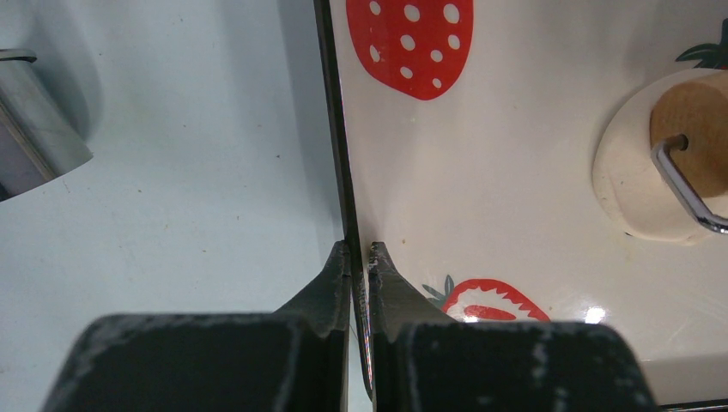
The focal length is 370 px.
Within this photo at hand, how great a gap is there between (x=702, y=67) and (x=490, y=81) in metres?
0.080

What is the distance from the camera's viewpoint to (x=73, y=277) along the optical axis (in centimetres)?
16.3

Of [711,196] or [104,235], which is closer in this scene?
[711,196]

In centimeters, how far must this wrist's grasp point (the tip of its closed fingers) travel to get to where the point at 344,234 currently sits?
1.3

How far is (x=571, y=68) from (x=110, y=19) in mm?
164

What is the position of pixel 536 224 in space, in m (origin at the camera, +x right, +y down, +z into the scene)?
(0.073, 0.008, 0.158)

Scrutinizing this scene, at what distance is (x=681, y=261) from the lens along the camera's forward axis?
0.555ft

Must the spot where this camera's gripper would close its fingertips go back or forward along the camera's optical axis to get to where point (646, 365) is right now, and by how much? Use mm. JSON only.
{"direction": "forward", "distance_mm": 43}

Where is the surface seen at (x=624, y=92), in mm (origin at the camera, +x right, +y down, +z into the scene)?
(98, -43, 138)

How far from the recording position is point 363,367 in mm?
173

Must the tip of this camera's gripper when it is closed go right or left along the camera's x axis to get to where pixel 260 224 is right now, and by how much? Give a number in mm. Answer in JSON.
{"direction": "left", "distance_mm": 43}

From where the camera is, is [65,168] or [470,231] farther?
[470,231]

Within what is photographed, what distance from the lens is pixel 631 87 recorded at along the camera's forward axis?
0.138m

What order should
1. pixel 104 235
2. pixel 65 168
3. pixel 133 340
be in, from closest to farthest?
pixel 133 340 → pixel 65 168 → pixel 104 235

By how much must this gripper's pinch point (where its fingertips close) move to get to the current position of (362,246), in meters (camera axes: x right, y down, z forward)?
(0.000, -0.002, 0.008)

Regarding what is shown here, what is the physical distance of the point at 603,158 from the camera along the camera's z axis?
0.484 ft

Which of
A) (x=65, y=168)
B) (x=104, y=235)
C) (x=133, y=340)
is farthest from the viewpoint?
(x=104, y=235)

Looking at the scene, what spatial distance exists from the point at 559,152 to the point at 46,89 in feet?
0.639

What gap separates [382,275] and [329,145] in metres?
0.060

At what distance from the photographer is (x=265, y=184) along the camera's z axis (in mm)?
150

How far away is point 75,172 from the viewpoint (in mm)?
145

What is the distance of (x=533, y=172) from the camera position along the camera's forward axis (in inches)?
5.86

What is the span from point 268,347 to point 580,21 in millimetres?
149

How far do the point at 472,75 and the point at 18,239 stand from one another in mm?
197

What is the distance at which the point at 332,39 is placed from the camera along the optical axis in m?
0.129

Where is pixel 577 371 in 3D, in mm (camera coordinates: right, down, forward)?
(18, 14, 32)

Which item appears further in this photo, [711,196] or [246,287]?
[246,287]
